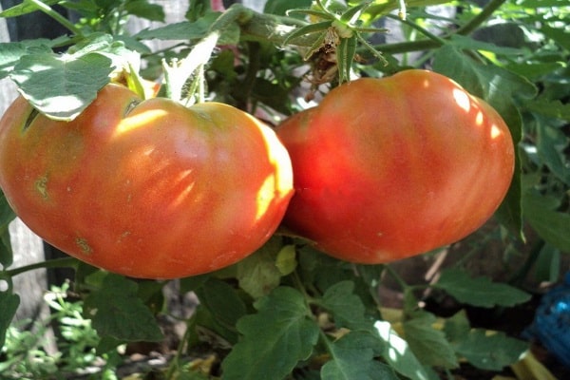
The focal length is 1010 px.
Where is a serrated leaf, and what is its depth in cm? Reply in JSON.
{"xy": [61, 82], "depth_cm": 38.6}
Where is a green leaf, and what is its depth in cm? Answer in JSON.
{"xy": [192, 30], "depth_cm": 46.7}
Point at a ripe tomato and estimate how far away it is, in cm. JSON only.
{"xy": [395, 166], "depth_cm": 44.0}
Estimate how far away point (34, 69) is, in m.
0.396
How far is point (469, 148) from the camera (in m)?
0.446
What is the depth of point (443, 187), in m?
0.443
